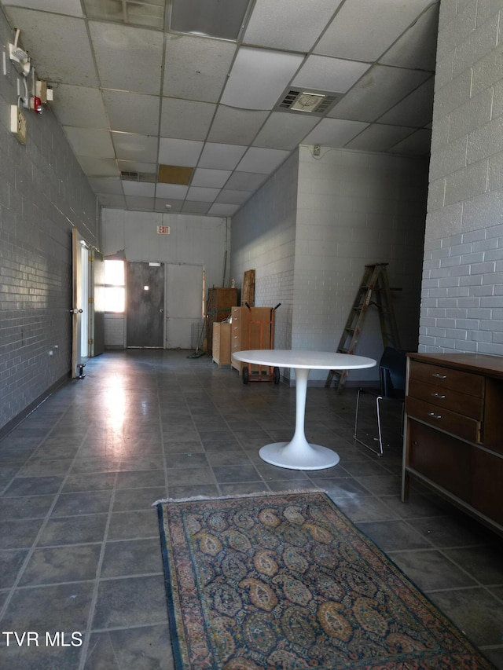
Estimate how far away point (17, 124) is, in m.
3.529
